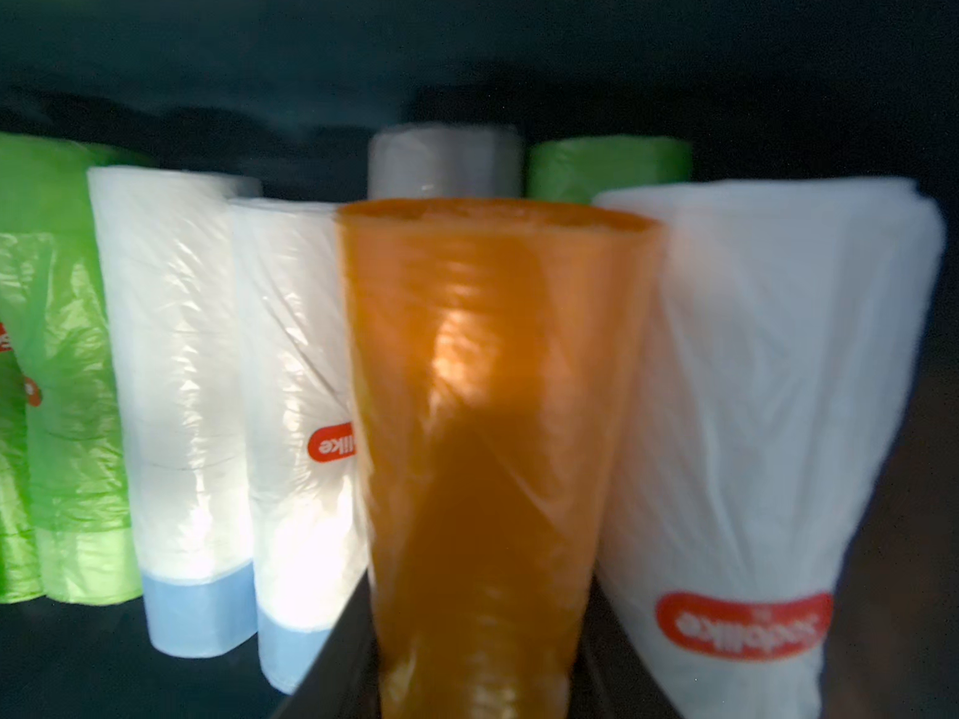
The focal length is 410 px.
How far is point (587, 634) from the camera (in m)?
0.07
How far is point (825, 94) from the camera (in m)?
0.09
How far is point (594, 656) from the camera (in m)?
0.07
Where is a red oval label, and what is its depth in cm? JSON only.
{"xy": [733, 631], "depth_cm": 6.6}
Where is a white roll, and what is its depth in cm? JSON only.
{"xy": [428, 160], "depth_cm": 9.9}
